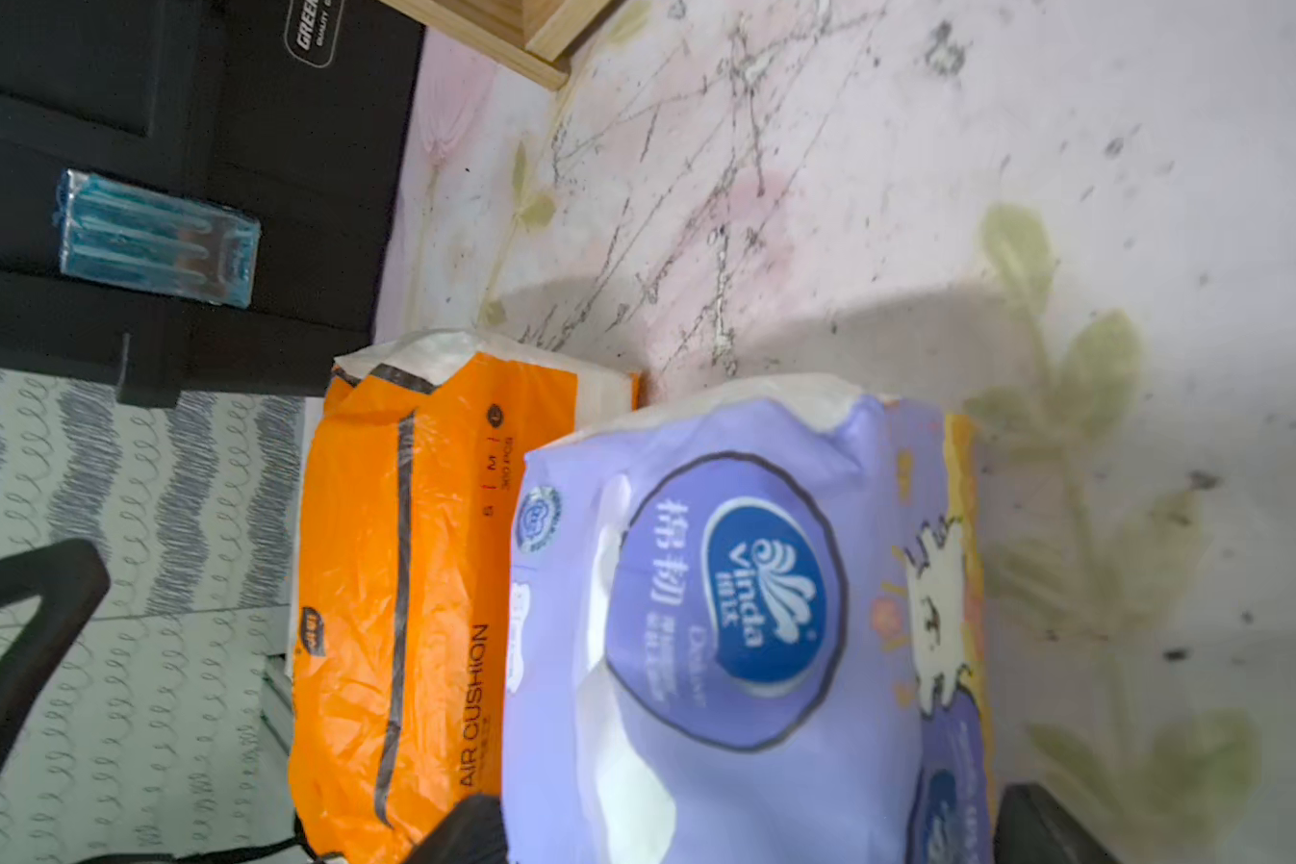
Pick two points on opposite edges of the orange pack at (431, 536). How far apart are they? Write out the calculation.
True span ≈ 15.2 cm
Edge pixels: (322, 852), (500, 338)
Span in pixels = √((500 − 322)² + (852 − 338)²) = 544 px
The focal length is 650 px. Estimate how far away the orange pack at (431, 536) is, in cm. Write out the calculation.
Depth = focal length × true span ÷ span in pixels = 650 × 15.2 ÷ 544 = 18.2 cm
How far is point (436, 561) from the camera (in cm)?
17.4
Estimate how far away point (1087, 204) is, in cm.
12.8
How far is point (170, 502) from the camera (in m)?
0.494
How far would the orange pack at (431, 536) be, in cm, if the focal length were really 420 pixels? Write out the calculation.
Depth = focal length × true span ÷ span in pixels = 420 × 15.2 ÷ 544 = 11.7 cm
